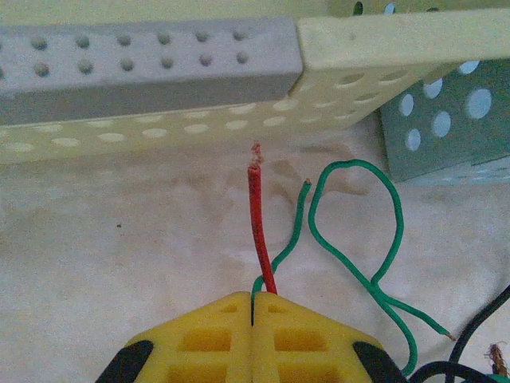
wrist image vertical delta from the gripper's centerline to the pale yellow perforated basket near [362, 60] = up 0.069 metres
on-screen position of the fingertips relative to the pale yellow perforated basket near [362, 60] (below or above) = below
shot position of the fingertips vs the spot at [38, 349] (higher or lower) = higher
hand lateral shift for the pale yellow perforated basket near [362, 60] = right 0.020 metres
